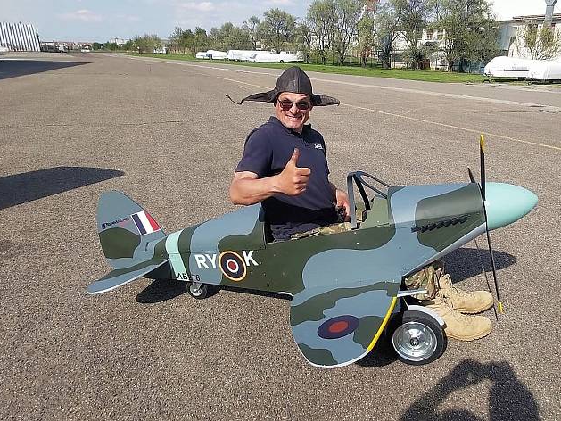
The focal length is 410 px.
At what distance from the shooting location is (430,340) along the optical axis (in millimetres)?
3209

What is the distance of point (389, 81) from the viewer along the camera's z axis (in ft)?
122

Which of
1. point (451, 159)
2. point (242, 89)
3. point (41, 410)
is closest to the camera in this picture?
point (41, 410)

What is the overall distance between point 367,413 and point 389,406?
172 millimetres

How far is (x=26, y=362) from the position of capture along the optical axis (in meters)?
3.45

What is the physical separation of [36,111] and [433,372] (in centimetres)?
1815

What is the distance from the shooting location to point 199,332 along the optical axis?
12.4 feet

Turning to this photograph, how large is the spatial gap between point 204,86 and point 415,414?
2871 centimetres

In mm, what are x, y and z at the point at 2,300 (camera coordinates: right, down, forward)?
(-2755, 891, 4308)

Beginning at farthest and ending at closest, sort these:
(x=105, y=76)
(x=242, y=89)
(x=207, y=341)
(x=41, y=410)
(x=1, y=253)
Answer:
(x=105, y=76) > (x=242, y=89) > (x=1, y=253) > (x=207, y=341) > (x=41, y=410)

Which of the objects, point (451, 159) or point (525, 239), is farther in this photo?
point (451, 159)

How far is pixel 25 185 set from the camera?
314 inches

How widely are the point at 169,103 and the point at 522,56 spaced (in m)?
60.7

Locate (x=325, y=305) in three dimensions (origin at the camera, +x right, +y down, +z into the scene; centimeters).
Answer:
(35, 74, 319)

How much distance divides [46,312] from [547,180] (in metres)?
8.53

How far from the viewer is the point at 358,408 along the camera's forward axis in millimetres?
2868

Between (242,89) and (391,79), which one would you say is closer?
(242,89)

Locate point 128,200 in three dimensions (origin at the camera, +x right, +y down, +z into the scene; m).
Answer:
(-1.60, -0.11, 4.51)

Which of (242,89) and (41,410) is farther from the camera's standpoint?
(242,89)

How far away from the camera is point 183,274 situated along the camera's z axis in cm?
413

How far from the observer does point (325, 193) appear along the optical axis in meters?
3.83

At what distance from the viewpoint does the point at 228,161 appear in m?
9.63

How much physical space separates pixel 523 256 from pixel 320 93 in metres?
21.1
